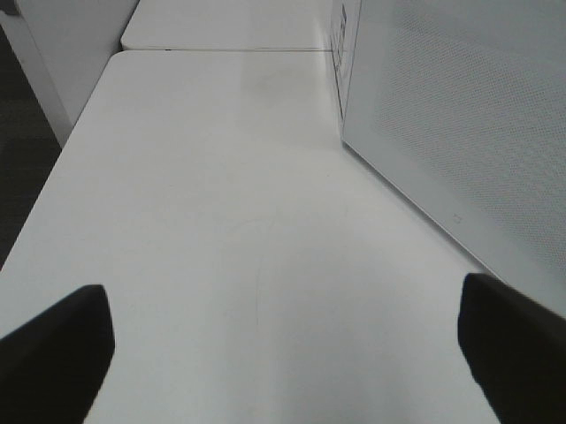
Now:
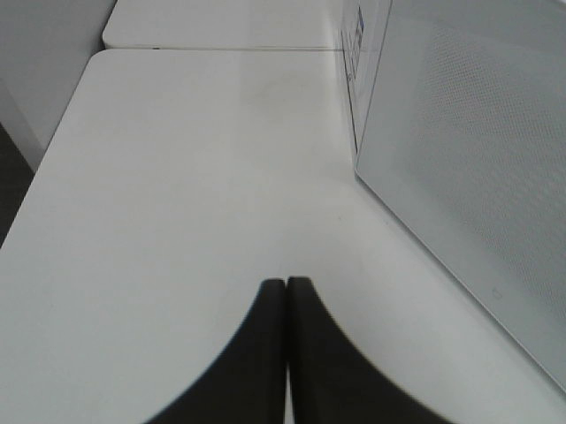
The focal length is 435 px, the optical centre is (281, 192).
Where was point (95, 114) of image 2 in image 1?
[117, 99]
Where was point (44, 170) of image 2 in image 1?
[73, 141]
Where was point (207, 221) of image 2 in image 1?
[214, 179]
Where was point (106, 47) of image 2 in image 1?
[124, 48]
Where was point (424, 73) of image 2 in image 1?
[391, 36]
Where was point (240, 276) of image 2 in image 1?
[243, 219]
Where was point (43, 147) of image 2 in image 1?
[71, 124]
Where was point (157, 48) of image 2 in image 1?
[169, 49]
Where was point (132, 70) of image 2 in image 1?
[147, 66]
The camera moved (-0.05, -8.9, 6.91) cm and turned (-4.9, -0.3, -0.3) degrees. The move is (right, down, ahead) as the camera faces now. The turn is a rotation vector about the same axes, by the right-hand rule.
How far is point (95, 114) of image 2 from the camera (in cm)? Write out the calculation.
In image 1: (117, 99)
Lens distortion: small
Without the rotation = (117, 99) rotated by (4.9, 0.3, 0.3) degrees = (117, 59)
Disparity in y = 59 - 114 = -55 px
Pixels from centre = 59 - 192 = -133 px
Depth = (focal length · move down - pixels from centre · move ahead) / disparity = (435 · (-8.9) - (-133) · 6.91) / (-55) = (-3871.5 - (-919.03)) / (-55) = -2952.47 / (-55) = 53.7 cm
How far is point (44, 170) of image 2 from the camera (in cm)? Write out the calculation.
In image 1: (73, 141)
Lens distortion: small
Without the rotation = (73, 141) rotated by (4.9, 0.3, 0.3) degrees = (73, 102)
Disparity in y = 102 - 170 = -68 px
Pixels from centre = 102 - 192 = -90 px
Depth = (focal length · move down - pixels from centre · move ahead) / disparity = (435 · (-8.9) - (-90) · 6.91) / (-68) = (-3871.5 - (-621.9)) / (-68) = -3249.6 / (-68) = 47.8 cm
